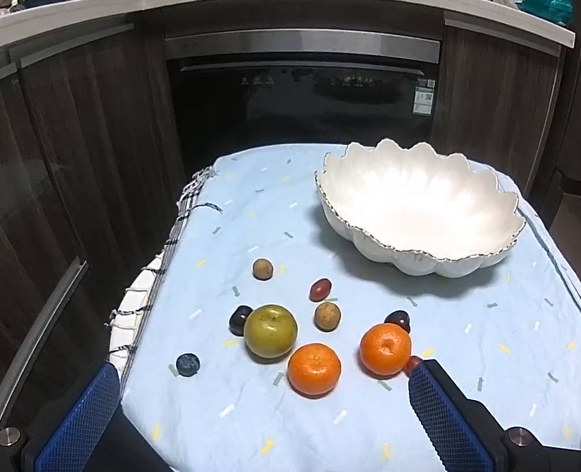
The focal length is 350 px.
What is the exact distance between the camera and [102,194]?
554 millimetres

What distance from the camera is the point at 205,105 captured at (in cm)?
73.6

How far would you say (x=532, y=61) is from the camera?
1.936ft

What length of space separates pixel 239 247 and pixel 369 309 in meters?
0.175

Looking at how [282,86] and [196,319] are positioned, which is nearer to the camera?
[196,319]

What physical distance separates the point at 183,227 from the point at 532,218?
0.546 meters

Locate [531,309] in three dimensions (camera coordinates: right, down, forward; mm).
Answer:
(290, 80, 347)

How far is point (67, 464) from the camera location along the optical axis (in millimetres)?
59

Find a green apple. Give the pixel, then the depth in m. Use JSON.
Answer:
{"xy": [270, 332], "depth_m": 0.291}

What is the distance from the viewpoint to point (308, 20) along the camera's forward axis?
0.610m

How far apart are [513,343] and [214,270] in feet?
1.138

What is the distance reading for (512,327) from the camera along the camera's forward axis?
329 mm

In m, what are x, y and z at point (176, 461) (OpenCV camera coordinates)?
(-0.088, 0.178, 0.230)

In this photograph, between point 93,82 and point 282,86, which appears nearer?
point 93,82

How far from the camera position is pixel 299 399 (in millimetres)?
276

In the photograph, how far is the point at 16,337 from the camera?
1.119ft

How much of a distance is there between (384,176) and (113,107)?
1.601ft

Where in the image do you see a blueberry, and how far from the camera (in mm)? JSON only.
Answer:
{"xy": [188, 364], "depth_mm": 291}

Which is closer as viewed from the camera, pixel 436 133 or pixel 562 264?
pixel 562 264

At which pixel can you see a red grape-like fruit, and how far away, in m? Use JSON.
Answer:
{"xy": [319, 289], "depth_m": 0.367}
